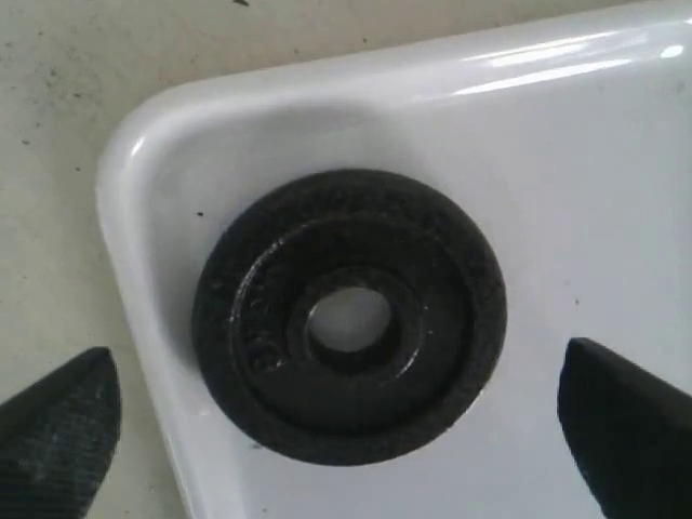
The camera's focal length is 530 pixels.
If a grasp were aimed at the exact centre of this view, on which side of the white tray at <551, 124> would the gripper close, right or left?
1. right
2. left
2
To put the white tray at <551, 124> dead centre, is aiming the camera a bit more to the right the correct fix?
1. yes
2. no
1
